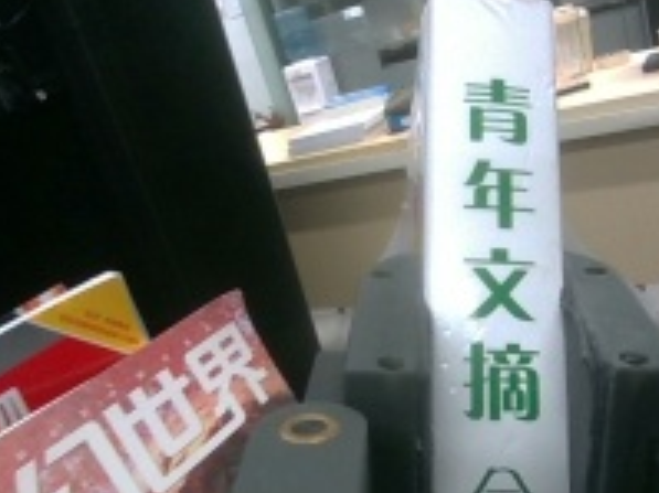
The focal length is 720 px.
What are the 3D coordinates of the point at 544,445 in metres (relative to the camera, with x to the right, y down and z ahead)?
(0.026, 0.024, 0.085)

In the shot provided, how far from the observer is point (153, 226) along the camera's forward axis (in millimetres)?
1420

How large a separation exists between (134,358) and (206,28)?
1081 millimetres

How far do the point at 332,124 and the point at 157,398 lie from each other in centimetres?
157.6

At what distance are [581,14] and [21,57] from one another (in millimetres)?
1178

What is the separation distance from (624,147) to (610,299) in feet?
4.62

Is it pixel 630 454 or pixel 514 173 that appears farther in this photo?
pixel 514 173

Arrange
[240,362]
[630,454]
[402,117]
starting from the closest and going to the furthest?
[630,454] < [240,362] < [402,117]

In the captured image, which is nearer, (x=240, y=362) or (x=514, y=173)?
(x=514, y=173)

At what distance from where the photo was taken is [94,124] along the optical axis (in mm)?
1364

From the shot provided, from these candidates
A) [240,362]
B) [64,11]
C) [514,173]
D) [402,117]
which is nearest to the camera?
[514,173]

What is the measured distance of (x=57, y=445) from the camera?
269 mm

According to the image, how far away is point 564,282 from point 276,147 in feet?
6.09

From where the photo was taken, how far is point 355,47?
516.1cm

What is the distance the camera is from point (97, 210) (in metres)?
1.42

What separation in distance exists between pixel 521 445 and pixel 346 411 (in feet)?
0.08

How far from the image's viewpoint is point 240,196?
1382 mm

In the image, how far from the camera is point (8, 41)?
1.28 metres

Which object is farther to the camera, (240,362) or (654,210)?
(654,210)

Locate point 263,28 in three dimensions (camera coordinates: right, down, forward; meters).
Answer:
(-0.433, -1.491, 5.048)

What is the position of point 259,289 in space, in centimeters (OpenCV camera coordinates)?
(-13.1, 8.6, 144.4)

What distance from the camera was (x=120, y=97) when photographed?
4.486 feet

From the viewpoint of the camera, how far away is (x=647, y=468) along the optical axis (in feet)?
0.24
